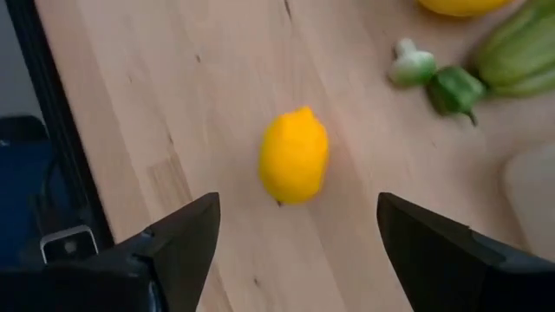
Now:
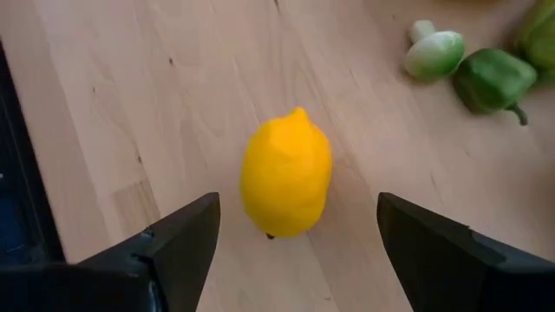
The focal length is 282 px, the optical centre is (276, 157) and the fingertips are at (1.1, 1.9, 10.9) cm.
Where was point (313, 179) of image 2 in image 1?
[315, 164]
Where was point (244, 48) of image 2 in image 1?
[261, 51]
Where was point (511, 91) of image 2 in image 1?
[466, 100]
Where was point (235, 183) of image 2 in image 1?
[251, 163]
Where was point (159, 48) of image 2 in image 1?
[189, 46]
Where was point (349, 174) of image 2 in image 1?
[342, 157]
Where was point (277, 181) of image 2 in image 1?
[287, 165]
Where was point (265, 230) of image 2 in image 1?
[277, 200]
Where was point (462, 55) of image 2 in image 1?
[434, 70]
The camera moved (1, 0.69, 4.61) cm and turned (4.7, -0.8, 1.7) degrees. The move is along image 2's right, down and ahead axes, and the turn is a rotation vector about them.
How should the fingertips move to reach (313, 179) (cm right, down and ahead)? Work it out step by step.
Same point in image 1: (315, 164)
Lens distortion: small
Corrected for the turn = (315, 164) rotated by (-4.7, 0.8, -1.7) degrees = (320, 186)
Shift in x = 320 - 313 = 7 px, too small to triangulate
Depth by eye ≈ 13.7 cm
Right of the camera = (x - centre x) × depth / focal length = (313 - 276) × 13.7 / 282 = 1.8 cm
Down from the camera = (y - centre y) × depth / focal length = (179 - 157) × 13.7 / 282 = 1.1 cm
From the fingertips = (right, down, depth) - fingertips = (1.8, 1.1, 13.7) - (1.1, 1.9, 10.9) = (0.7, -0.8, 2.8) cm
If I closed now, would that point be between the fingertips? no
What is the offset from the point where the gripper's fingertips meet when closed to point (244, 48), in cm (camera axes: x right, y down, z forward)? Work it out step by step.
Same point in image 1: (261, 51)
Lens distortion: small
Corrected for the turn = (261, 51) rotated by (-4.7, 0.8, -1.7) degrees = (263, 77)
Shift in y = 77 - 48 = 29 px
Pixels from centre = 77 - 157 = -80 px
Depth = (focal length × move down - pixels from centre × move ahead) / shift = (282 × 0.69 - (-80) × 4.61) / 29 = (194.58 - (-368.8)) / 29 = 563.38 / 29 = 19.4 cm
Right of the camera = (x - centre x) × depth / focal length = (244 - 276) × 19.4 / 282 = -2.2 cm
Down from the camera = (y - centre y) × depth / focal length = (48 - 157) × 19.4 / 282 = -7.5 cm
From the fingertips = (right, down, depth) - fingertips = (-2.2, -7.5, 19.4) - (1.1, 1.9, 10.9) = (-3.3, -9.4, 8.5) cm
If I closed now, would that point be between the fingertips? no
